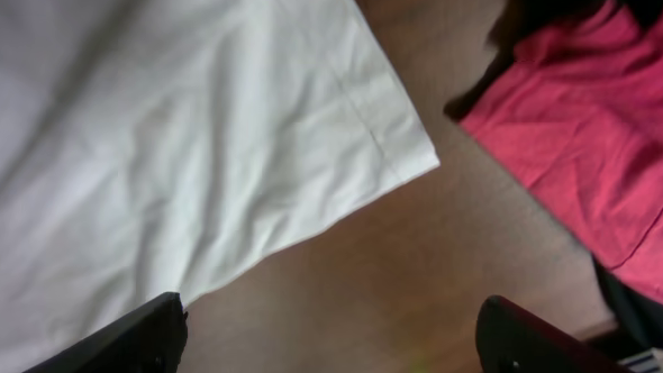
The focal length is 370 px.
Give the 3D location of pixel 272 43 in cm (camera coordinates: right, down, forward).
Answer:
(-3.0, -7.2, 18.1)

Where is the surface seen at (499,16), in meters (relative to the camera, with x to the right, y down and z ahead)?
(0.083, -0.085, 0.178)

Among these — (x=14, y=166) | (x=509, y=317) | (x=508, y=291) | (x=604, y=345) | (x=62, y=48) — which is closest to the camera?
(x=509, y=317)

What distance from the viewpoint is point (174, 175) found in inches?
8.60

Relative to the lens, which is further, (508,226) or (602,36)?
(508,226)

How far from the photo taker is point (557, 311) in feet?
0.96

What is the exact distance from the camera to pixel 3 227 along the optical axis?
0.23m

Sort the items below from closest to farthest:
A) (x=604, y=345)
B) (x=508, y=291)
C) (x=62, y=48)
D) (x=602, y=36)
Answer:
(x=602, y=36)
(x=62, y=48)
(x=508, y=291)
(x=604, y=345)

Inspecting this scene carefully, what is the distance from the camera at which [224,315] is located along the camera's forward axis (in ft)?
0.94

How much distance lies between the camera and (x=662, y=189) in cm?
21.0

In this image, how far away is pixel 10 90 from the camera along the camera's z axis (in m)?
0.19

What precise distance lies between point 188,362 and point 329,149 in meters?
0.23

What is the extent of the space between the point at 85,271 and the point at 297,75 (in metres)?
0.21

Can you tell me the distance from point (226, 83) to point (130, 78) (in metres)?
0.05

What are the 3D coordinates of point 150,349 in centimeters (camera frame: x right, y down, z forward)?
(-3.9, 3.5, 7.8)

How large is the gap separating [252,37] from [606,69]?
16.4cm

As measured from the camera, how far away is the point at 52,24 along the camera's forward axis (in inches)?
6.85

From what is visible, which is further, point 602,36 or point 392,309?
point 392,309

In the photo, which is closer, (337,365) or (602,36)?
(602,36)

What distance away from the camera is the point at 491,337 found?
3.48 inches

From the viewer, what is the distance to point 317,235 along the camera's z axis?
24.6cm

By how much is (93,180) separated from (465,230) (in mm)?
240

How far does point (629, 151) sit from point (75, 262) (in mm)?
355
